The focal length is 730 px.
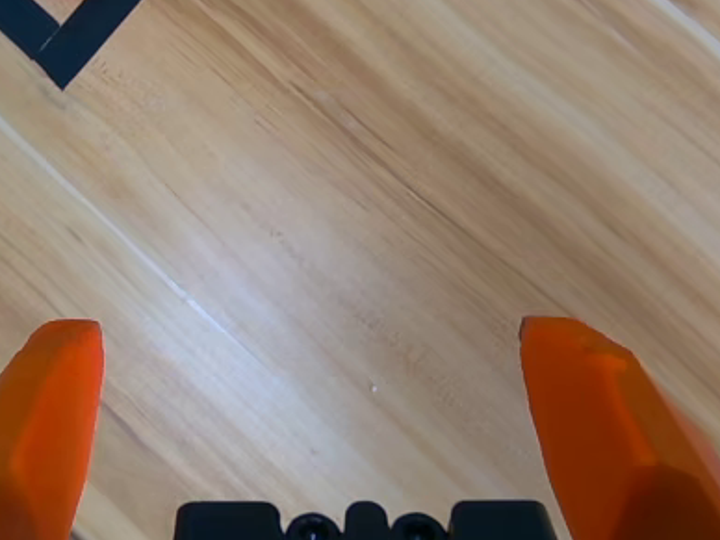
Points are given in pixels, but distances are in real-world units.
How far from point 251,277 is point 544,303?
0.121 m

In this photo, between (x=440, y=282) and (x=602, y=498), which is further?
(x=440, y=282)

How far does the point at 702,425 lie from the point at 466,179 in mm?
137

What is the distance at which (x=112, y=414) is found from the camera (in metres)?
0.307

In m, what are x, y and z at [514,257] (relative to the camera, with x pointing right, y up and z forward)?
(0.062, 0.005, 0.305)

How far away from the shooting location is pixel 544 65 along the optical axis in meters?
0.305

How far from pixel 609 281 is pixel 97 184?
8.58 inches

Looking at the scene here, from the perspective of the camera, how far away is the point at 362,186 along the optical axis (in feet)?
1.005

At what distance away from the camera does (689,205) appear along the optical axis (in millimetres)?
304

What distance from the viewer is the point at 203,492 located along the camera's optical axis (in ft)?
1.004

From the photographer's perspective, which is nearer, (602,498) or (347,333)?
(602,498)

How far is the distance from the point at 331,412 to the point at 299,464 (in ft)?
0.086

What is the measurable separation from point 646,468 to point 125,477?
0.255 m

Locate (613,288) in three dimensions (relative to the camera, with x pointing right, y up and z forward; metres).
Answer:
(0.101, -0.008, 0.304)

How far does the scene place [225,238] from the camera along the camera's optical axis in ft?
1.008

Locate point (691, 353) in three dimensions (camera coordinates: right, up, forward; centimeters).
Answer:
(13.2, -3.4, 30.3)

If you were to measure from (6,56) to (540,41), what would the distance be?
0.748ft

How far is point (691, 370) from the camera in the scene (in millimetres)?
303

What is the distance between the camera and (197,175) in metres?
0.308

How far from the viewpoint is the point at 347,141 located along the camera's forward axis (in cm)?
30.7

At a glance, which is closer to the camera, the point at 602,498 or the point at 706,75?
the point at 602,498
